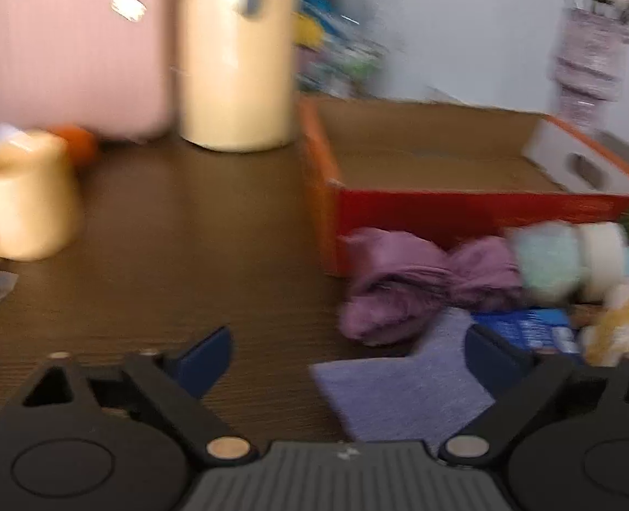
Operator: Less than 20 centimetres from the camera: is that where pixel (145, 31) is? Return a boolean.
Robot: false
